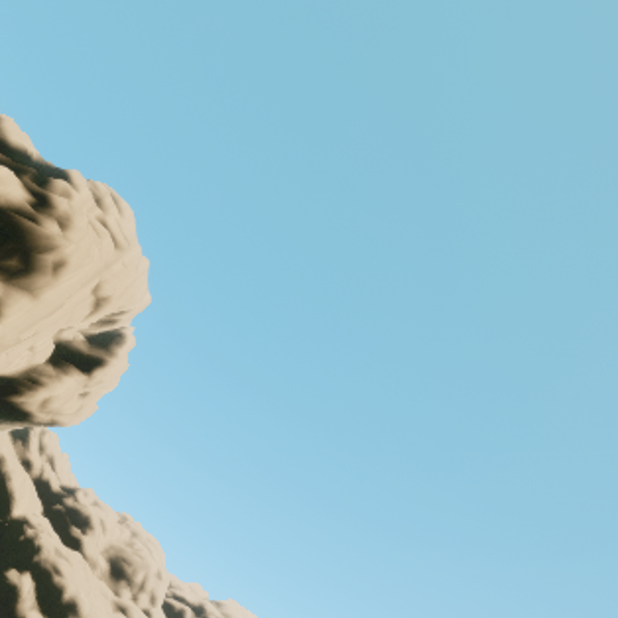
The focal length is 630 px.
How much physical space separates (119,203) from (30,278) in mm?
8625

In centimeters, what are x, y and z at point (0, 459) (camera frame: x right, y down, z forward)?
(-2232, 1066, 4090)

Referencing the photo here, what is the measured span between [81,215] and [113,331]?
1112 centimetres

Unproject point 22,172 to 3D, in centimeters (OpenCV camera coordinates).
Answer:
(-1135, -528, 2392)

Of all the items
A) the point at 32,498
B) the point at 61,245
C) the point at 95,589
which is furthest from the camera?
the point at 32,498

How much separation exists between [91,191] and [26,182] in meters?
4.37

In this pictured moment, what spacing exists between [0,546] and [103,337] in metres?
16.1

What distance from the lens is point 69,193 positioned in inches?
1000

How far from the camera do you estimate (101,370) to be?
31.1 meters

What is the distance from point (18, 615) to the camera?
30.3 meters

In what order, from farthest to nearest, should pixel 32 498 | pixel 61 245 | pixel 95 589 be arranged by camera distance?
pixel 32 498 > pixel 95 589 > pixel 61 245

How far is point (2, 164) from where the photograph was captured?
2332 centimetres

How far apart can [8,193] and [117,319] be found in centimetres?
1133

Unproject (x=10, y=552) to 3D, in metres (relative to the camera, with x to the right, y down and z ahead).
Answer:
(-19.36, 15.54, 35.97)

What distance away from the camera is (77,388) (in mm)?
29822

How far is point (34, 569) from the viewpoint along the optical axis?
35142mm

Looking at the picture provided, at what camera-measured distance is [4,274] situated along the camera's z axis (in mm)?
21482

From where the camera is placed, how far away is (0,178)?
70.6 ft

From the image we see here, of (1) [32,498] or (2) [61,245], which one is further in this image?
(1) [32,498]

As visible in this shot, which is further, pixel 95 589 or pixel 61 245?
pixel 95 589

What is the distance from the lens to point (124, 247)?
93.8 feet

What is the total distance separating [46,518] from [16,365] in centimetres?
2172
